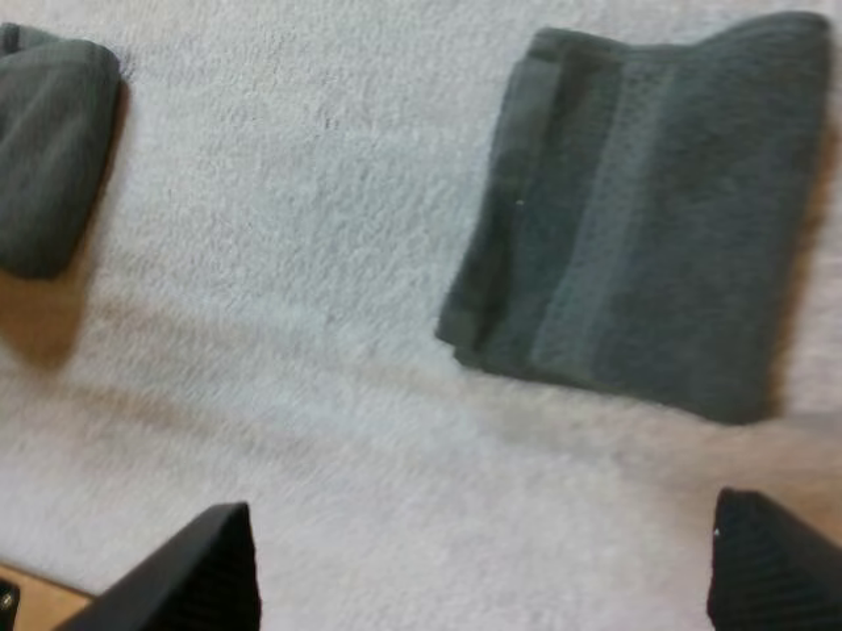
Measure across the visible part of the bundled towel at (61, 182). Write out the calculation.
Real size ≈ 13.6 cm
Edges: (61, 38), (61, 271)
Apparent size = 271 - 38 = 233 px
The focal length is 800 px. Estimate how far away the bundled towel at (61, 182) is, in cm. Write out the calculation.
Depth = focal length · real size / apparent size = 800 · 13.6 / 233 = 46.7 cm
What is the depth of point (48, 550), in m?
0.443
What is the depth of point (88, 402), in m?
0.449
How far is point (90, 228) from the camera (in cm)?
46.9
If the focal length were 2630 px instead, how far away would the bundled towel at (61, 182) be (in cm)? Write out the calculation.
Depth = focal length · real size / apparent size = 2630 · 13.6 / 233 = 153.5 cm
